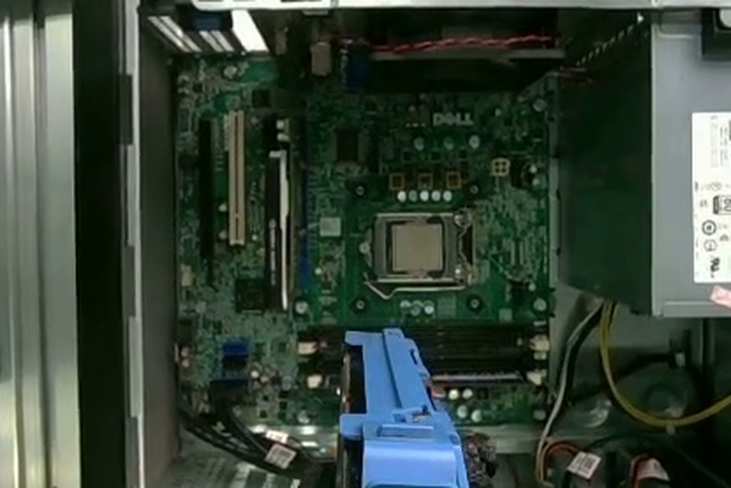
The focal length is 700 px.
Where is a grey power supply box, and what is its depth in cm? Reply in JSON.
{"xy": [693, 189], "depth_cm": 31.7}
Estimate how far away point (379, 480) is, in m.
0.13
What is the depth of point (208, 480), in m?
0.42
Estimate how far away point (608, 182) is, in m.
0.37
